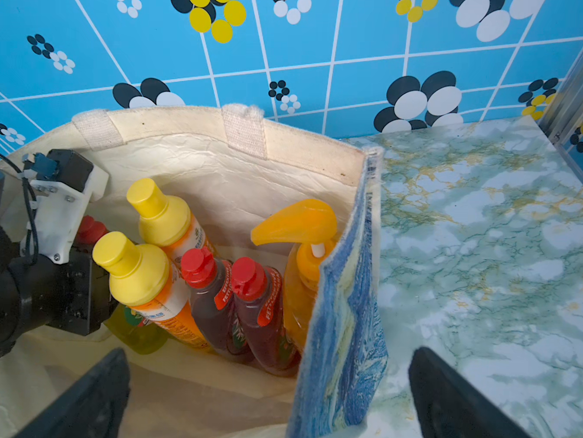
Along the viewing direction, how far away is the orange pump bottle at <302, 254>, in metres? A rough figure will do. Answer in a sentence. The depth at the orange pump bottle at <302, 254> is 0.22 meters.
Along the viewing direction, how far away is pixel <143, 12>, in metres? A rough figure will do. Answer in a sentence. The depth at pixel <143, 12> is 0.40 meters.
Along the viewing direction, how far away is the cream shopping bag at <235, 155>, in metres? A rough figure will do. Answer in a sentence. The depth at the cream shopping bag at <235, 155> is 0.23 meters.
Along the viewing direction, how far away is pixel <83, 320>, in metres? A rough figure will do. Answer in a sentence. The depth at pixel <83, 320> is 0.24 meters.
